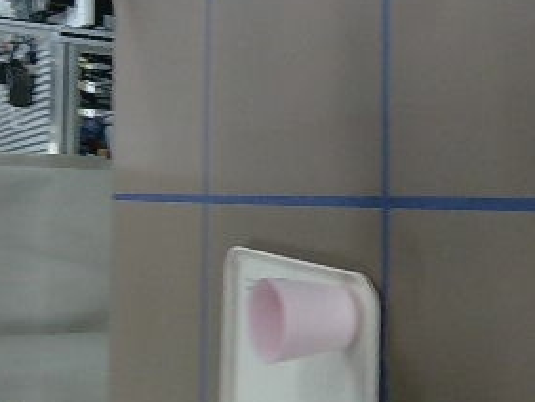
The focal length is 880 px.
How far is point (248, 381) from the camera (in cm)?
99.7
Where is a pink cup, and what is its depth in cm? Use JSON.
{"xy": [297, 317], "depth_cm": 75.6}
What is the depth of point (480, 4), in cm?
67.1
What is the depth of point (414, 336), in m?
0.728
